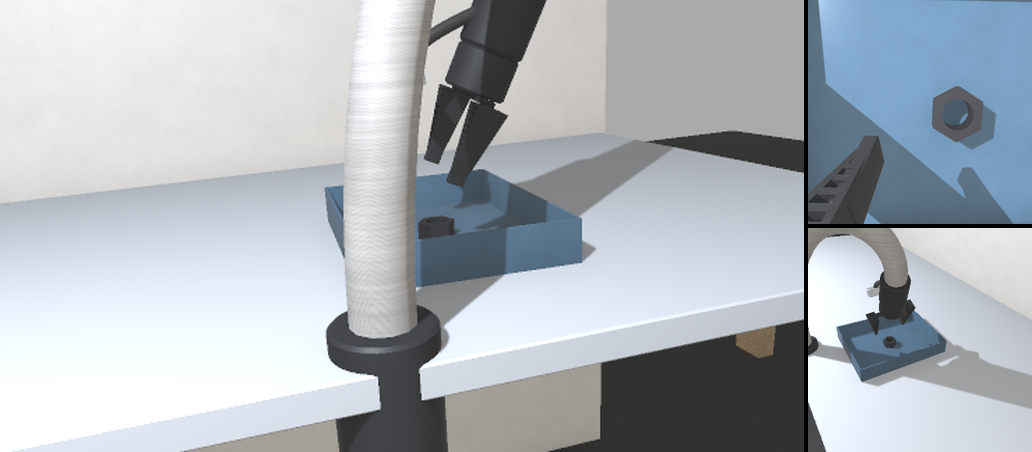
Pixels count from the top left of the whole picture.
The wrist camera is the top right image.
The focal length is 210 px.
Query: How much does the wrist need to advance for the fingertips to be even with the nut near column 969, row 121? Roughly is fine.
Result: 0.06 m
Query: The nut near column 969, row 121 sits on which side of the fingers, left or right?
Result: right
